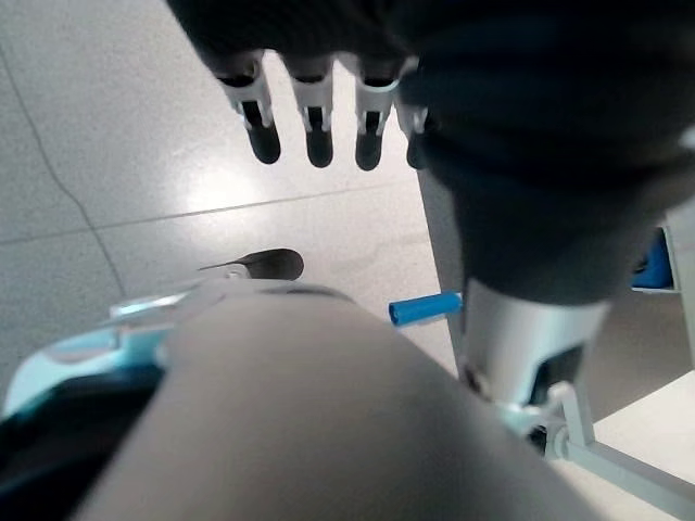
### What distance is the spot at (37,125) from the camera at? Tell me briefly.
Somewhere near 52.9 cm.

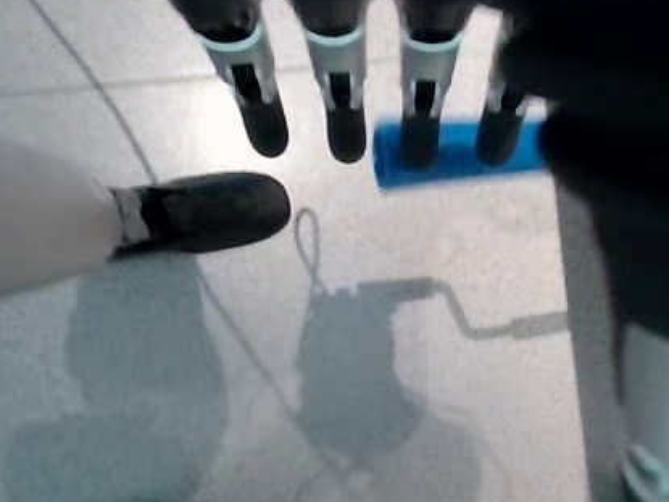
### What distance is the spot at (23,312) from the camera at? Tell me briefly.
Somewhere near 49.2 cm.

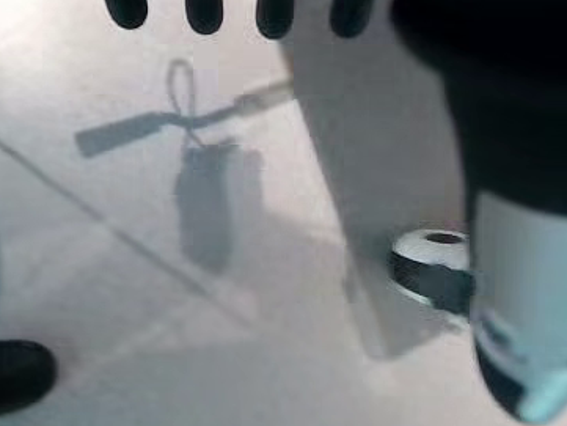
### What distance is the spot at (44,32) from the camera at? Tell me briefly.
Somewhere near 45.7 cm.

